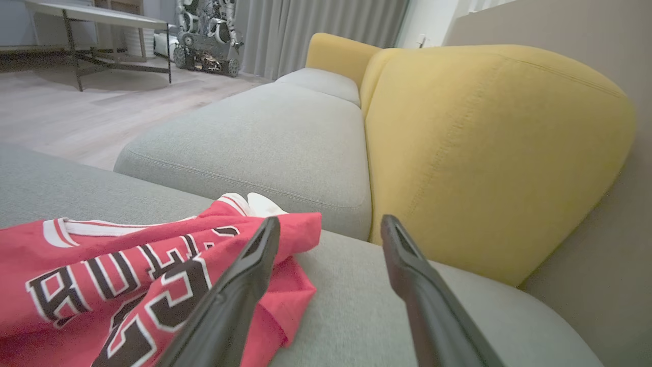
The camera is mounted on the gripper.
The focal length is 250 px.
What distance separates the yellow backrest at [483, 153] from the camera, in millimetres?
Estimated at 360mm.
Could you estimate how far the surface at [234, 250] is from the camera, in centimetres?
Close to 19.5cm.
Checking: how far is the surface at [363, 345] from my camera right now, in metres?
It's 0.225m away.
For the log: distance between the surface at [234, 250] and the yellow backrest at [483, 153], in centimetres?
I'd say 36.0cm.
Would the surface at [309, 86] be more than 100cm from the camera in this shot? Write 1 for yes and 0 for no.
1
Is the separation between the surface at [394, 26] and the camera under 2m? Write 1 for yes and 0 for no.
0
